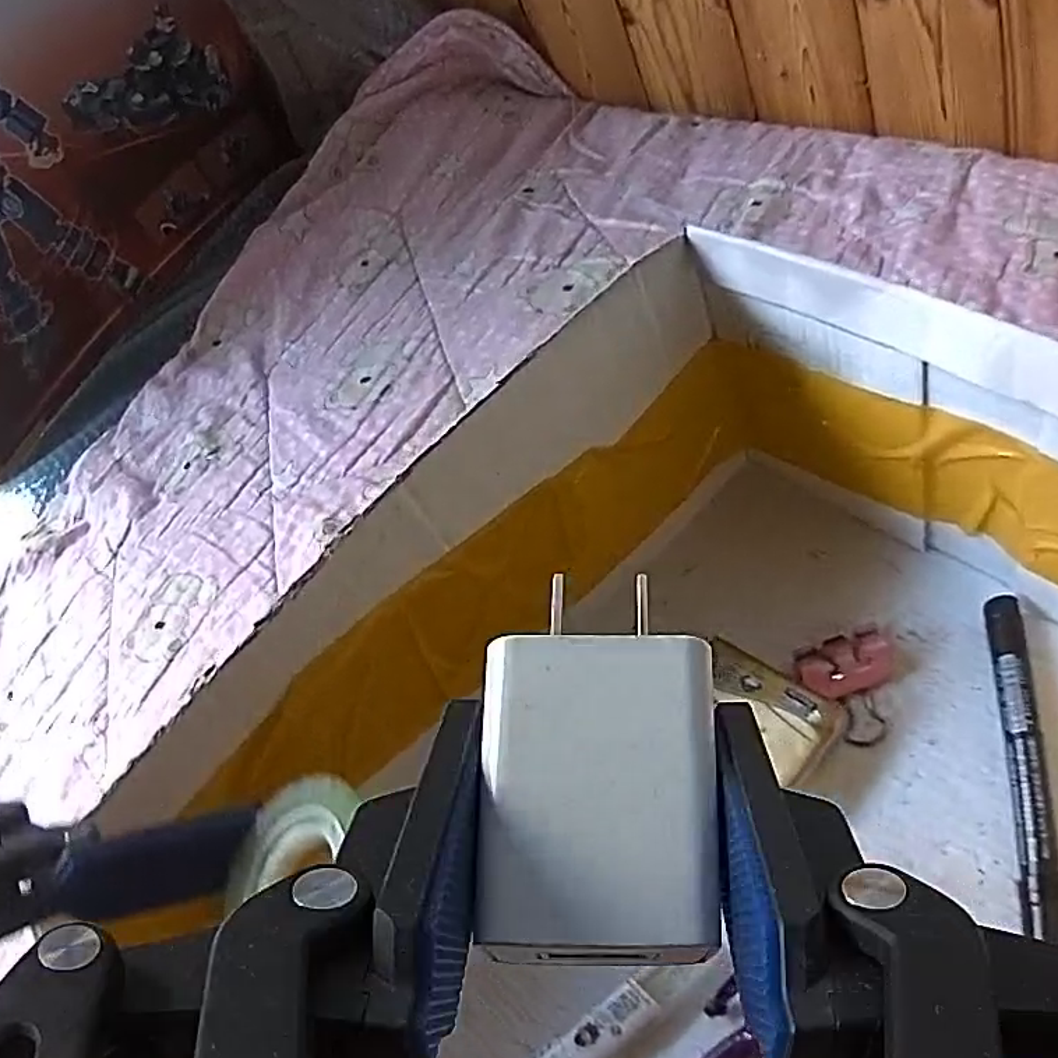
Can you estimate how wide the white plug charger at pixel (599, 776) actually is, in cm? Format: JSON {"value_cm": 2.9}
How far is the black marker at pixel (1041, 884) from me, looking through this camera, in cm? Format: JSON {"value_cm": 21.4}
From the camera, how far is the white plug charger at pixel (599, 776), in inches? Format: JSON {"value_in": 4.0}
